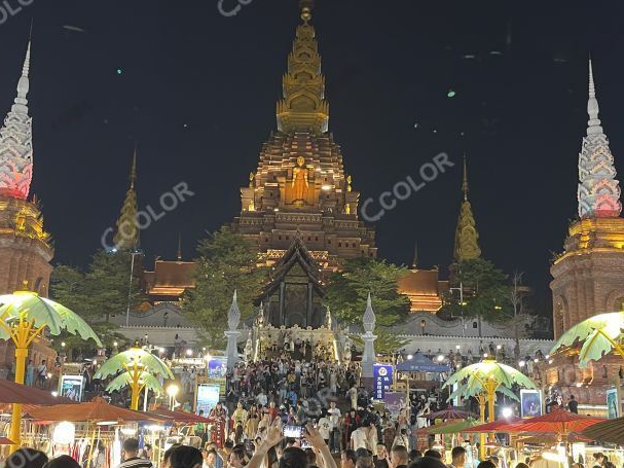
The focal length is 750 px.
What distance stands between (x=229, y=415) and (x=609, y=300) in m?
21.9

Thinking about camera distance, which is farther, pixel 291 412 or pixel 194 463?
pixel 291 412

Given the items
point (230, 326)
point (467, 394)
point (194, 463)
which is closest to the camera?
point (194, 463)

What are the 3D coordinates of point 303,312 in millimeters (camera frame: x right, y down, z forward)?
(-514, 4870, 46827)

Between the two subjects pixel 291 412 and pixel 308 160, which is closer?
pixel 291 412

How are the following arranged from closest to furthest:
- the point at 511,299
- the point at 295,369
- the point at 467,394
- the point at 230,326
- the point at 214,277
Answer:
1. the point at 467,394
2. the point at 295,369
3. the point at 230,326
4. the point at 214,277
5. the point at 511,299

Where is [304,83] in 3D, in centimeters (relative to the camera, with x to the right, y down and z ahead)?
(-76, -1572, 7857)

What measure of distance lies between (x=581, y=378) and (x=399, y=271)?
14.3 metres

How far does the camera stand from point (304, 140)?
72841mm

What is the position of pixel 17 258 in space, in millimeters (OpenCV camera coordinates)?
(-14770, 1239, 37613)

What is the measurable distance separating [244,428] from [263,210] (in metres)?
44.3

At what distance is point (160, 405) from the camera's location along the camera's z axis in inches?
1014

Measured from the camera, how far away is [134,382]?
18059mm

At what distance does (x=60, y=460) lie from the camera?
399 cm

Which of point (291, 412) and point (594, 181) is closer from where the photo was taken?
point (291, 412)

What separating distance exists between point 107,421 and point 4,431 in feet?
18.8

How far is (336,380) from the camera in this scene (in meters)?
29.0

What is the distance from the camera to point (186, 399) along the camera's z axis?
3139cm

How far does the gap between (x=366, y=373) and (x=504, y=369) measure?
14.8 m

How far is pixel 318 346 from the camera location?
1536 inches

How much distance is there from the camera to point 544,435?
18.1 metres

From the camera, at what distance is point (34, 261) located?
127 ft

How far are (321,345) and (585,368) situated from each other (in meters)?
12.9
